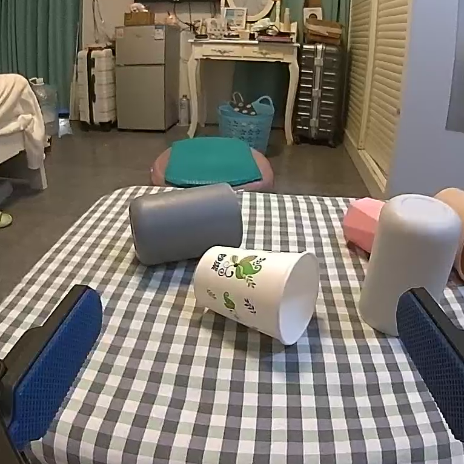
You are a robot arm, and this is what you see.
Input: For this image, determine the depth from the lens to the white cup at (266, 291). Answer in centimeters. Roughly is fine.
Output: Around 24 cm
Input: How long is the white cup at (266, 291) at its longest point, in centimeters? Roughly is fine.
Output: Around 9 cm
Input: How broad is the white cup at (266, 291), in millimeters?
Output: Around 56 mm
